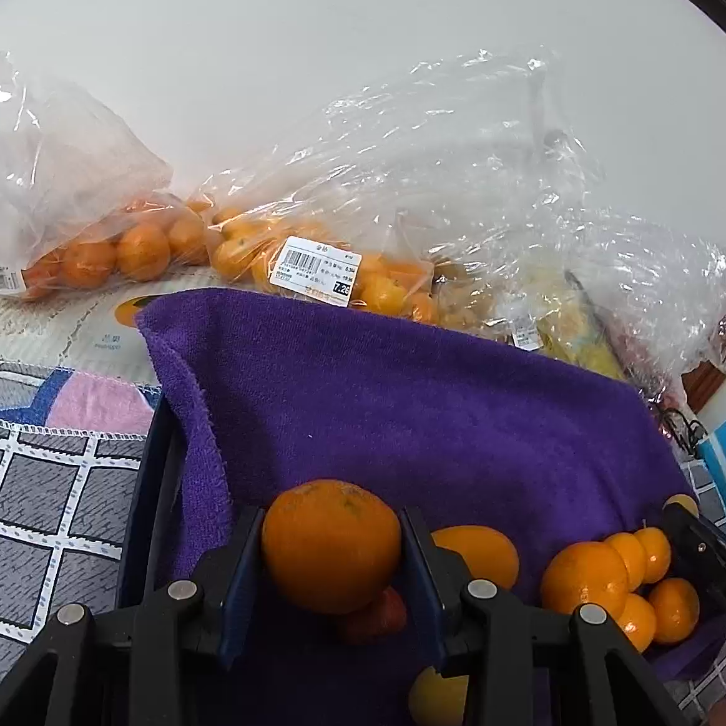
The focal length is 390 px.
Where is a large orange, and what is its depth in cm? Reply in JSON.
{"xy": [328, 536], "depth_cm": 9.6}
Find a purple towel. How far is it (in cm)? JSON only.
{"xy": [283, 392], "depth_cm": 18.2}
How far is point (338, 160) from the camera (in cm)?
21.5
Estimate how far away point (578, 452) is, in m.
0.220
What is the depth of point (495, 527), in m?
0.166
